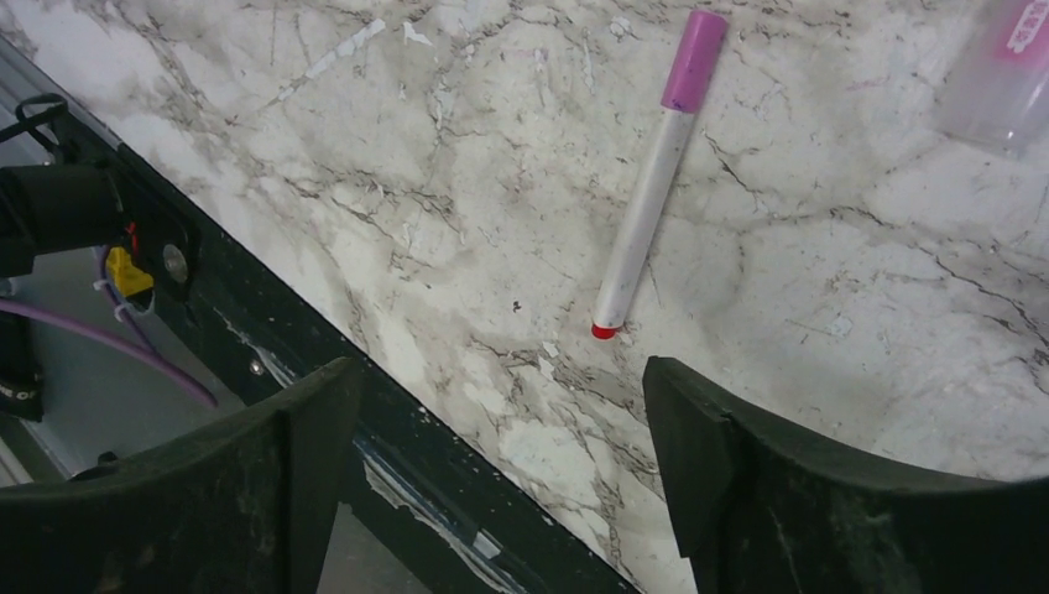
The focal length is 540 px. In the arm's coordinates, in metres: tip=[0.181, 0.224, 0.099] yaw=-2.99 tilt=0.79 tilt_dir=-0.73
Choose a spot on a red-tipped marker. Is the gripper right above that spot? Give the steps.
Red-tipped marker: pixel (603, 333)
Spot straight below the gripper: (615, 298)
Offset right in the picture: about -0.004 m
Offset up in the picture: about -0.016 m
Picture right, in the arm's axes = (cos(yaw), sin(yaw)) = (cos(-2.99), sin(-2.99)) = (-0.989, -0.151)
Picture up, in the arm's axes = (-sin(yaw), cos(yaw)) = (0.151, -0.989)
Move = offset right * picture right + offset up * picture up = -0.004 * (-0.989, -0.151) + (-0.016) * (0.151, -0.989) = (0.002, 0.016) m
New position = tip + move = (0.181, 0.224) + (0.002, 0.016) = (0.183, 0.240) m
Distance to move = sqrt(0.002^2 + 0.016^2) = 0.016 m
Lined up (within 0.02 m)? 0.016 < 0.02, so yes
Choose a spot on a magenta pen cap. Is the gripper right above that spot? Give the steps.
Magenta pen cap: pixel (704, 30)
Spot straight below the gripper: (615, 298)
Offset right in the picture: about 0.026 m
Offset up in the picture: about 0.094 m
Picture right, in the arm's axes = (cos(yaw), sin(yaw)) = (cos(-2.99), sin(-2.99)) = (-0.989, -0.151)
Picture up, in the arm's axes = (-sin(yaw), cos(yaw)) = (0.151, -0.989)
Move = offset right * picture right + offset up * picture up = 0.026 * (-0.989, -0.151) + 0.094 * (0.151, -0.989) = (-0.012, -0.097) m
New position = tip + move = (0.181, 0.224) + (-0.012, -0.097) = (0.169, 0.127) m
Distance to move = sqrt((-0.012)^2 + (-0.097)^2) = 0.098 m
Lined up (within 0.02 m)? 0.098 >= 0.02, so no
